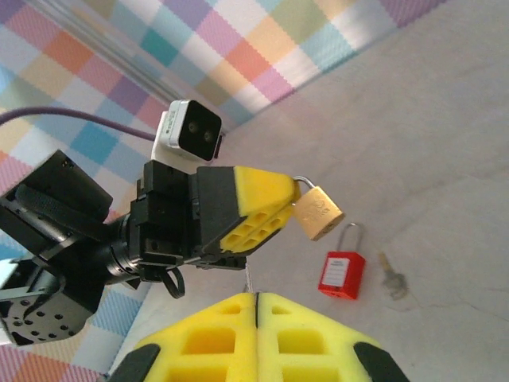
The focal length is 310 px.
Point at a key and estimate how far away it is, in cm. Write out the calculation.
Position in the image: (394, 282)
Opposite edges: (378, 257), (404, 296)
Apparent size = √((404 − 378)² + (296 − 257)²) = 47 px
Real size ≈ 4.7 cm
Distance from the camera = focal length × real size / apparent size = 310 × 4.7 / 47 = 31.0 cm
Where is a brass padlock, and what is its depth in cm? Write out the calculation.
Position in the image: (316, 214)
Opposite edges: (296, 218), (324, 193)
Apparent size = √((324 − 296)² + (218 − 193)²) = 38 px
Real size ≈ 2.2 cm
Distance from the camera = focal length × real size / apparent size = 310 × 2.2 / 38 = 17.9 cm
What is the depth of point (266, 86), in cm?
78.3
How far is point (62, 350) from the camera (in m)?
0.695
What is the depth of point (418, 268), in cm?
28.3
